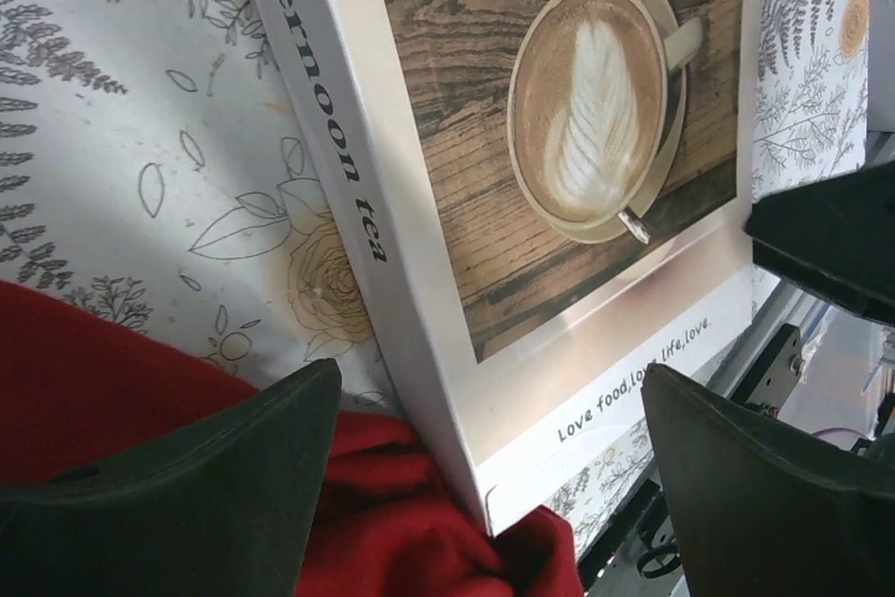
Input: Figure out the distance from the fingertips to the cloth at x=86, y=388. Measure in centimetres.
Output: 9.3 cm.
